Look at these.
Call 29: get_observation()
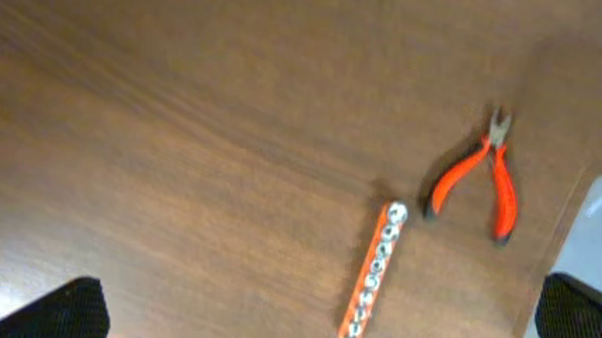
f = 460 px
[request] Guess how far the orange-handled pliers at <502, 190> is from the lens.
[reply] About 36.4 cm.
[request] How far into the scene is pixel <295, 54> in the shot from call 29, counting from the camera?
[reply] About 38.1 cm.
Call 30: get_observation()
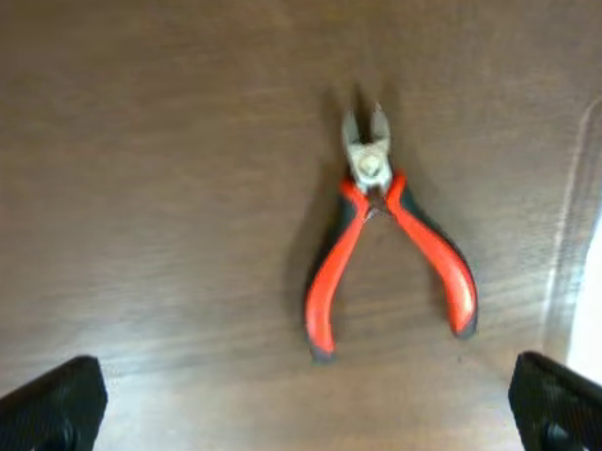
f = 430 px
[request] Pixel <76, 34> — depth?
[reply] About 14.9 cm.
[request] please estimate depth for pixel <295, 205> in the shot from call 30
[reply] About 17.3 cm.
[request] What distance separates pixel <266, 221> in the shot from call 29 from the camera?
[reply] About 38.0 cm.
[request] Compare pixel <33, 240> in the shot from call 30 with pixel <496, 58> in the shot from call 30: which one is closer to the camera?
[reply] Pixel <496, 58> in the shot from call 30.
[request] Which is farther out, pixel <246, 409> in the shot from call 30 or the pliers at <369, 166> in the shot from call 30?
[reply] Pixel <246, 409> in the shot from call 30.
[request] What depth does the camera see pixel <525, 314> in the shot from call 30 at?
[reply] About 19.3 cm.
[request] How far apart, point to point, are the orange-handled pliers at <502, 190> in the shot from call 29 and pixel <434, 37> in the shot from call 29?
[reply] About 14.0 cm.
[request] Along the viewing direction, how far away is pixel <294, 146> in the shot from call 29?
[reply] About 38.0 cm.
